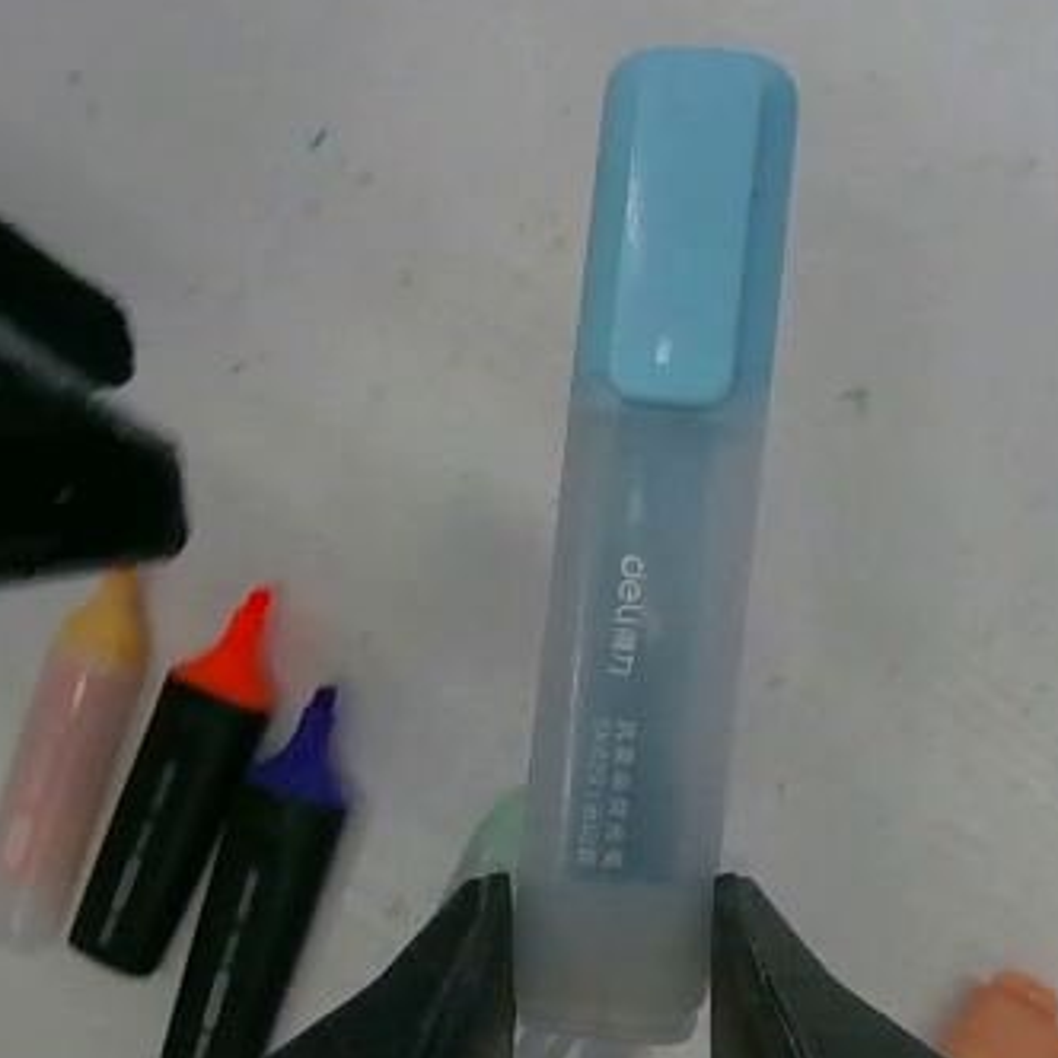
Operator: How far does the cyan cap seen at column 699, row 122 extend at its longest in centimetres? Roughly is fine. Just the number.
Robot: 4
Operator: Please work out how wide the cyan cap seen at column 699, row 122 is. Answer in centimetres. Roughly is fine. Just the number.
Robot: 2
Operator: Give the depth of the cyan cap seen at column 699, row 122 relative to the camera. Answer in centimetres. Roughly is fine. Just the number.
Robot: 14
